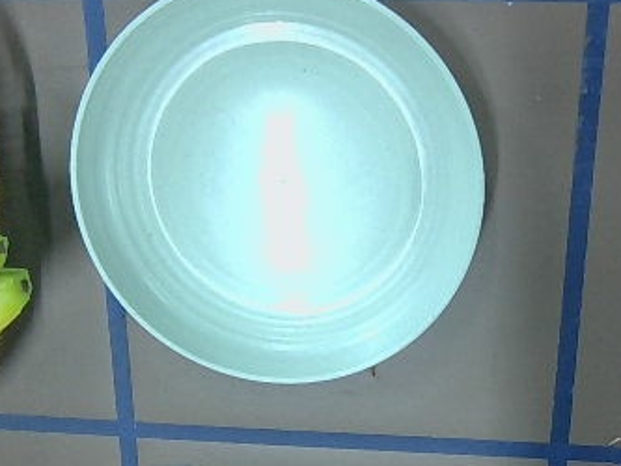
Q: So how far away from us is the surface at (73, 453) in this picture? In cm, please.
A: I'd estimate 50.6 centimetres.
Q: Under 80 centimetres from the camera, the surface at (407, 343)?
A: Yes.
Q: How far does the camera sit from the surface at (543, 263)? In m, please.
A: Maybe 0.430 metres.
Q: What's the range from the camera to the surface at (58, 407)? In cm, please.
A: It's 49.9 centimetres away.
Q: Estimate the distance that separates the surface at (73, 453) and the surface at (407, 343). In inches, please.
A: They're about 8.0 inches apart.
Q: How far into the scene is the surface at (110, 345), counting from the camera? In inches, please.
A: It's about 19.0 inches away.
